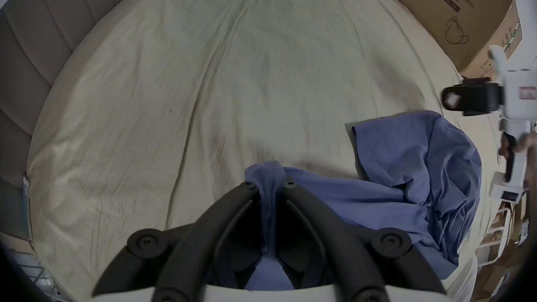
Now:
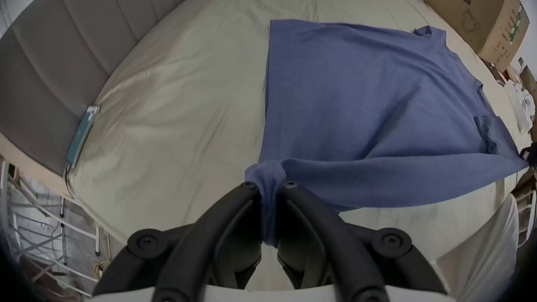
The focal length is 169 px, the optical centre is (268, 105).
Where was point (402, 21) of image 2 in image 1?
[371, 37]
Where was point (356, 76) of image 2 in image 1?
hidden
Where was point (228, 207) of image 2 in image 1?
on the gripper
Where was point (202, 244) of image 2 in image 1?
on the gripper
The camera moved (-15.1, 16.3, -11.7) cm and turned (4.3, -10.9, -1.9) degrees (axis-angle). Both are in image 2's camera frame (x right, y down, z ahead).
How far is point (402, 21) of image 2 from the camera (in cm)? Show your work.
Same point in image 1: (371, 37)
Lens distortion: too large to triangulate
Depth by eye ≈ 41.7 cm
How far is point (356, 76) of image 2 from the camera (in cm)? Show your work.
Same point in image 1: hidden, so can't triangulate
Depth by eye ≈ 25.5 cm
